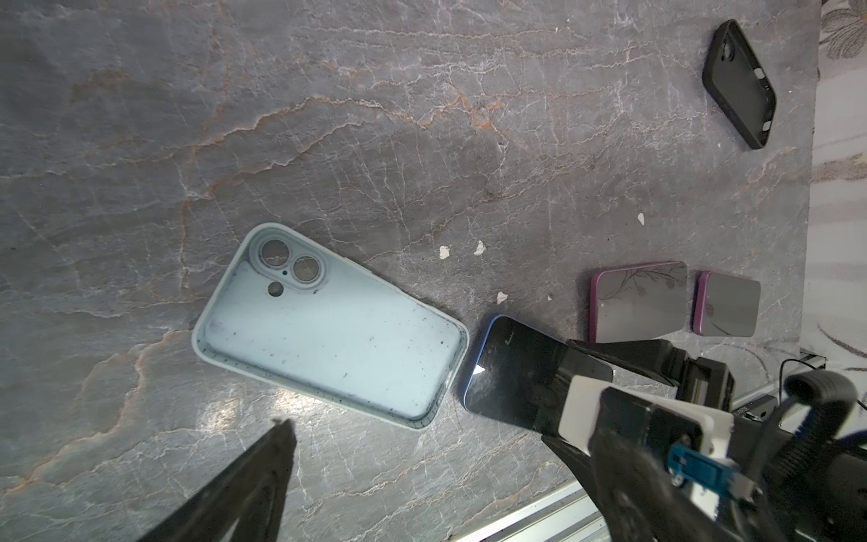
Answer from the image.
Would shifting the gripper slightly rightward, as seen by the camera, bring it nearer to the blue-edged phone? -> Yes.
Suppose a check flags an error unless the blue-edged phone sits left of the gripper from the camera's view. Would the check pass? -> No.
